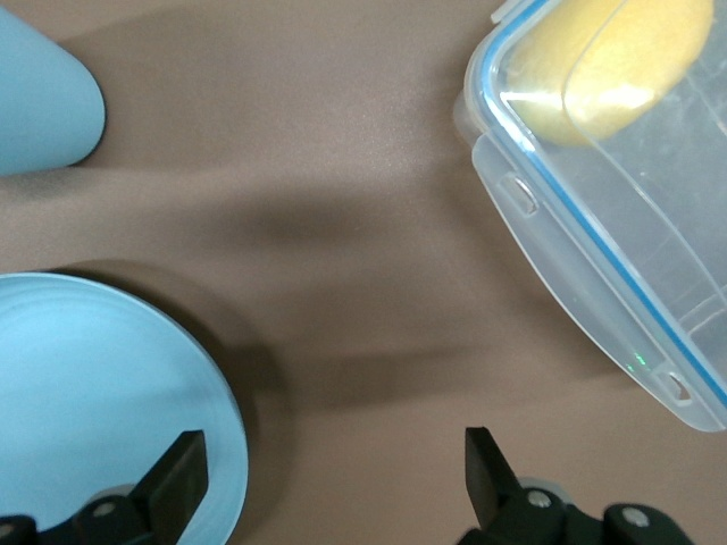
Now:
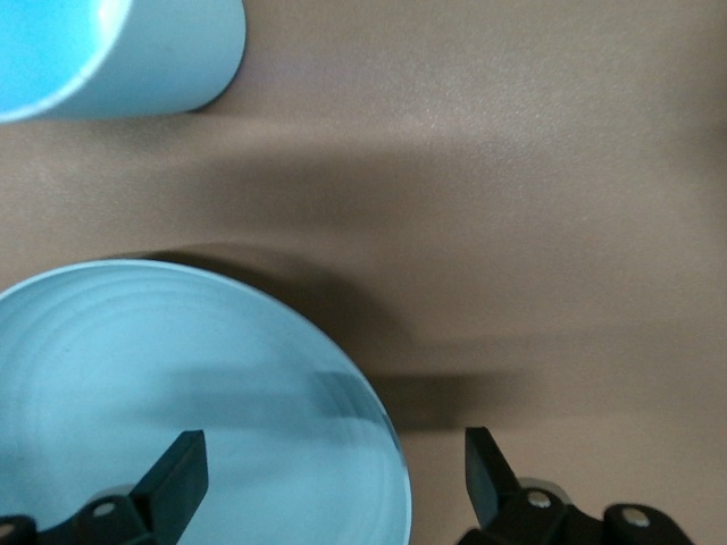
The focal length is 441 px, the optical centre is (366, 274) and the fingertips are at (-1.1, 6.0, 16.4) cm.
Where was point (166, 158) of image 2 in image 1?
[61, 200]
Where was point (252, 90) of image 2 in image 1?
[121, 146]
